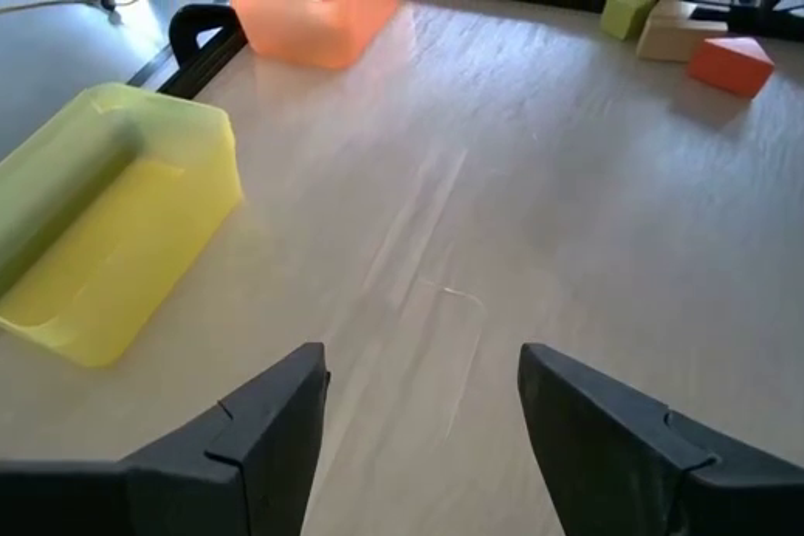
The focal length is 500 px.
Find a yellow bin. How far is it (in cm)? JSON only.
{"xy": [61, 248], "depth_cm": 36.3}
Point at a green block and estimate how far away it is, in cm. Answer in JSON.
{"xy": [629, 22], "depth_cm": 45.0}
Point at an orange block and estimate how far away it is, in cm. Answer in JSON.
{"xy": [733, 67], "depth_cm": 39.6}
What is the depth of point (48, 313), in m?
0.33
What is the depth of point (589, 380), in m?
0.08
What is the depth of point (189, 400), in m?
0.29
